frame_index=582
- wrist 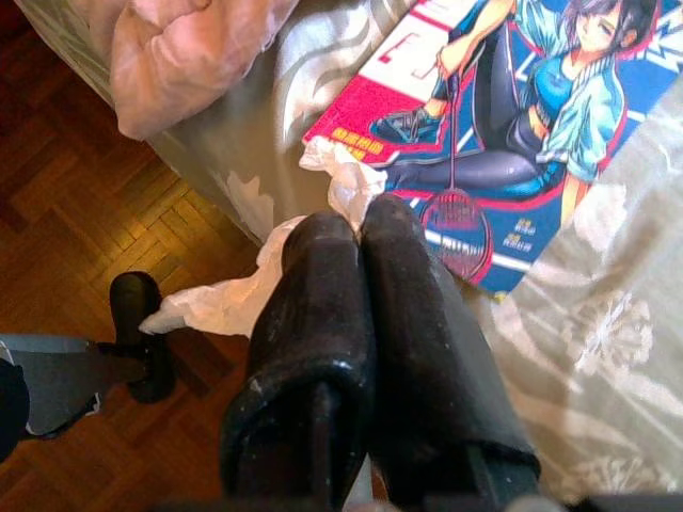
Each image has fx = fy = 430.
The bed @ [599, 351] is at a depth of 26.6 centimeters.
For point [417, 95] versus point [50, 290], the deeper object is point [50, 290].
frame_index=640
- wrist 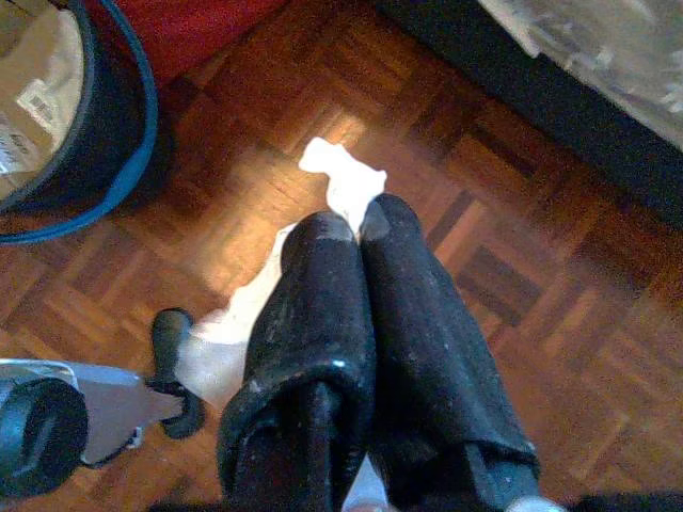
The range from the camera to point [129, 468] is 67.6 centimeters.
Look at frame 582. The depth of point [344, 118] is 23.7 centimeters.
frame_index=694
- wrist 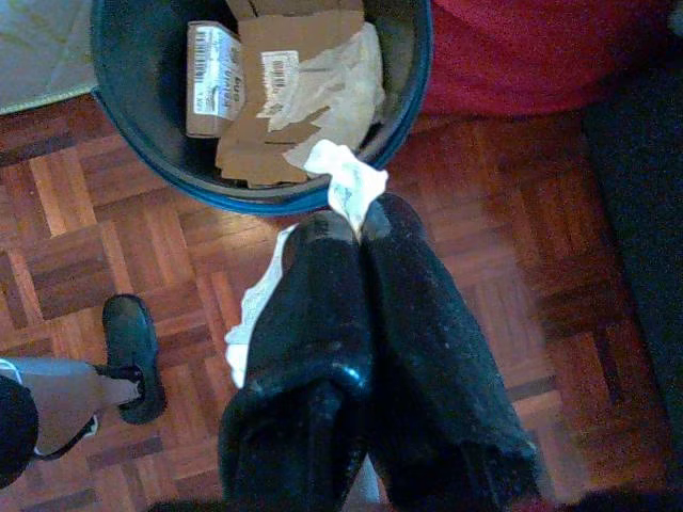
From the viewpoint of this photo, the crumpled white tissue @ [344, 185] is 9.8 centimeters away.
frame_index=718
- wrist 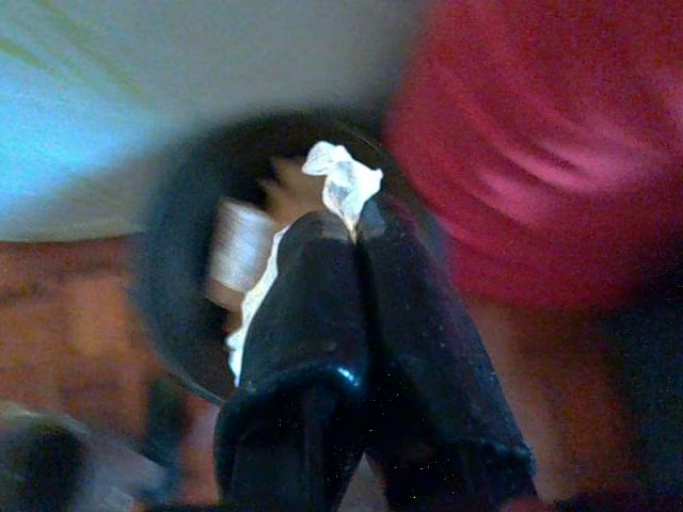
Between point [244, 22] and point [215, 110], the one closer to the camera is point [244, 22].
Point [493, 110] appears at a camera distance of 26.3 centimeters.
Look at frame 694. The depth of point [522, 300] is 66.2 centimeters.
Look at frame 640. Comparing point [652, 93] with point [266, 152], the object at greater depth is point [266, 152].
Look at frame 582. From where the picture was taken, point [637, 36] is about 24.7 centimeters away.
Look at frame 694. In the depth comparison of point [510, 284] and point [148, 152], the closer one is point [148, 152].
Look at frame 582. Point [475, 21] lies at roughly 23.9 centimeters from the camera.
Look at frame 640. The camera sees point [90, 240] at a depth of 67.8 centimeters.
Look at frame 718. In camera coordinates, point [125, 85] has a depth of 33.3 centimeters.
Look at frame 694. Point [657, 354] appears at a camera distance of 63.3 centimeters.
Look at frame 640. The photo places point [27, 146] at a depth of 53.4 centimeters.
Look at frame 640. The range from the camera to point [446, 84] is 67.9 centimeters.
